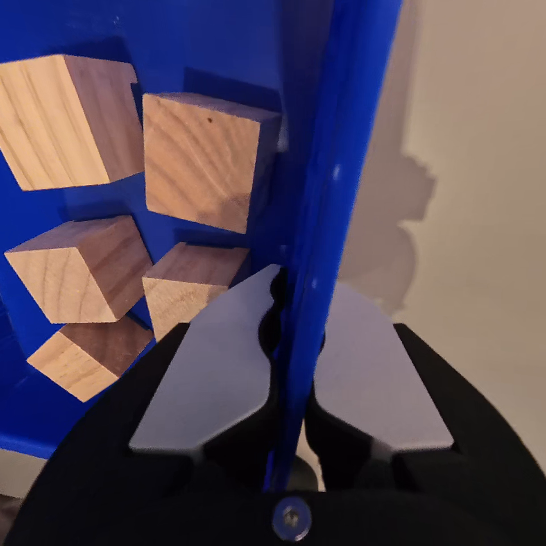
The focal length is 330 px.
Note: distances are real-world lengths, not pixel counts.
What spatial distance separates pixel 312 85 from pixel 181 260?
9.1cm

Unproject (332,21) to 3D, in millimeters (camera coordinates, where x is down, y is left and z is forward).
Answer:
(-82, -20, 112)

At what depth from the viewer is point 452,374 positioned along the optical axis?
76mm

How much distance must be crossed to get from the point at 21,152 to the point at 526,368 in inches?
10.20

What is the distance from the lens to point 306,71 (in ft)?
0.412

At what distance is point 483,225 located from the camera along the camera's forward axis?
0.144 meters

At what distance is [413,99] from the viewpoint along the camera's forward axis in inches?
5.04

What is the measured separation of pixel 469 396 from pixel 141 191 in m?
0.158

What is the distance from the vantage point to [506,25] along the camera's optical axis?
113 millimetres

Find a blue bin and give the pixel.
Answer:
(333, 108)

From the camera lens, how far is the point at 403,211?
0.489ft

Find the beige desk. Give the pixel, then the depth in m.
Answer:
(541,193), 0.134 m

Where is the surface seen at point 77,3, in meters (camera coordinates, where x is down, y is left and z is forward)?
(-0.101, 0.072, 0.135)

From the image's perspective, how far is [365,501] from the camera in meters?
0.050

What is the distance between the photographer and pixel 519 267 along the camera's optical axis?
149 millimetres
